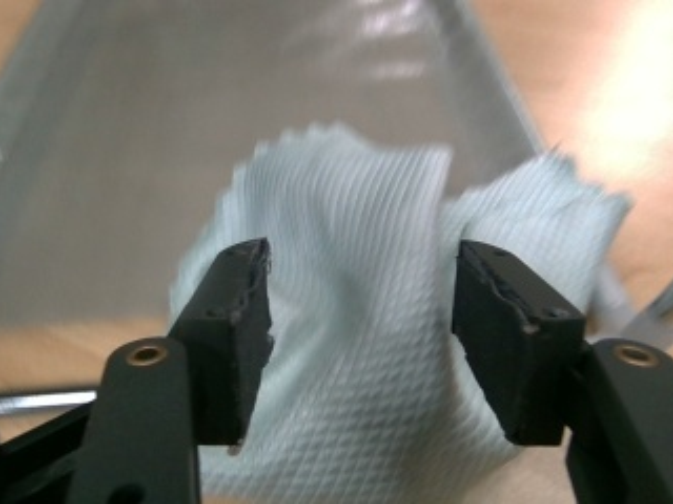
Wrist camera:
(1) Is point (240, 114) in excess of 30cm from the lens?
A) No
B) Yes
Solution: A
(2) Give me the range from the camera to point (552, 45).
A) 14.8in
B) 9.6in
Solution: B
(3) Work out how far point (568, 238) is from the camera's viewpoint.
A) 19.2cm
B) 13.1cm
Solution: B
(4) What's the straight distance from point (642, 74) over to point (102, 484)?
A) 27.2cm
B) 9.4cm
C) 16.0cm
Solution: A
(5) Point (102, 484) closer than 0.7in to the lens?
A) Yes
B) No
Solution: B
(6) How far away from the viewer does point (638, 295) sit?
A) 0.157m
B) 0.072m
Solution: A
